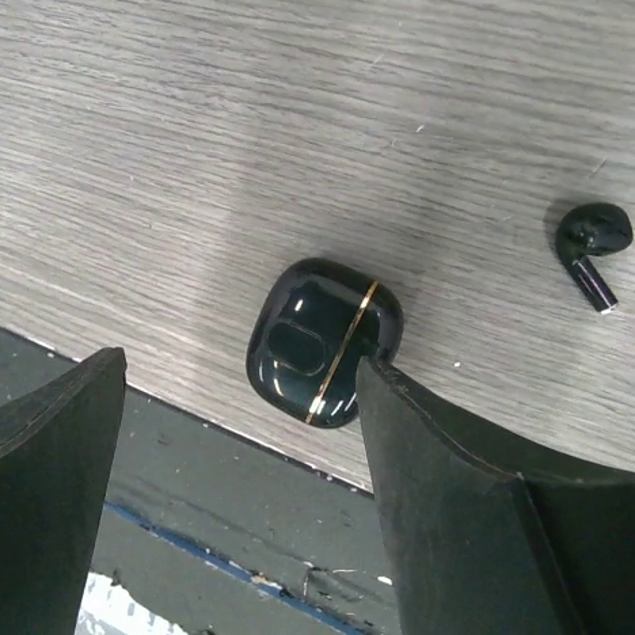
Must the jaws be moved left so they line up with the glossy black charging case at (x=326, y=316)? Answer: No
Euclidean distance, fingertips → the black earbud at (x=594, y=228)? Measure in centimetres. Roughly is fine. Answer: 10 centimetres
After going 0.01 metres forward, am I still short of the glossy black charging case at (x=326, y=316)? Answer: Yes
